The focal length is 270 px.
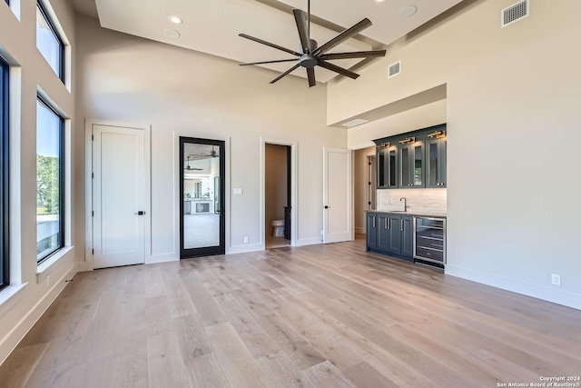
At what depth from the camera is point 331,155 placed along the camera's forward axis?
6.99 m

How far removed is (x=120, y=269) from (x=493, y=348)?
17.0 feet

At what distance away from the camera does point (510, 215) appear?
3.53 meters

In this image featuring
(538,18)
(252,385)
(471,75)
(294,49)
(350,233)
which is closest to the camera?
(252,385)

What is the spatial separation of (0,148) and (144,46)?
347 centimetres

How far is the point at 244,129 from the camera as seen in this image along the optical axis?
5855 millimetres

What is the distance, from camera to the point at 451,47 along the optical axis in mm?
4156

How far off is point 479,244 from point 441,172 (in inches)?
54.9

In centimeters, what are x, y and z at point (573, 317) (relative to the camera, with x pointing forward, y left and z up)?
(277, -293, -128)

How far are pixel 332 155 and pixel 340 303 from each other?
4524 mm

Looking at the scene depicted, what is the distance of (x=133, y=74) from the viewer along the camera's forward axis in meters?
4.80

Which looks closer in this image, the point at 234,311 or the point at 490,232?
the point at 234,311

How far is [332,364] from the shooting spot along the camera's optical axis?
2.02 metres

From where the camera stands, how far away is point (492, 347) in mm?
2229

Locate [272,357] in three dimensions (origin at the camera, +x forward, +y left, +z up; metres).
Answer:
(2.12, 0.14, -1.29)

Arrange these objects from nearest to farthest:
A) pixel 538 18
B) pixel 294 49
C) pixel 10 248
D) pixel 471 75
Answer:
pixel 10 248 → pixel 538 18 → pixel 471 75 → pixel 294 49

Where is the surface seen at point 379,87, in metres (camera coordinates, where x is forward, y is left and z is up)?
(5.34, -1.78, 2.12)

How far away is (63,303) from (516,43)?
649cm

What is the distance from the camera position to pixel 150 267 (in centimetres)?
469

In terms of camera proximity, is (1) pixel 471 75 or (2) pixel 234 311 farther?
(1) pixel 471 75

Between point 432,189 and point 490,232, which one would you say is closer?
point 490,232

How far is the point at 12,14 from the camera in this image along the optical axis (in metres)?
2.26

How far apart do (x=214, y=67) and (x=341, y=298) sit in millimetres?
4983
